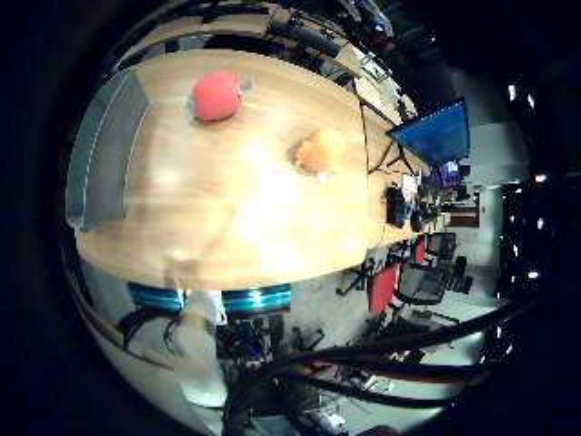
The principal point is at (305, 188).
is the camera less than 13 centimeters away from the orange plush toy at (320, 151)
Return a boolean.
false
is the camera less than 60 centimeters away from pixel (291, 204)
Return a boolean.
true
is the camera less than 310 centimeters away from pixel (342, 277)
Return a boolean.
true
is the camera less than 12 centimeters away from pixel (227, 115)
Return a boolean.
false
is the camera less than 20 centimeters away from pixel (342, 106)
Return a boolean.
false
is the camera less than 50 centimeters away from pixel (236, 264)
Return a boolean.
true
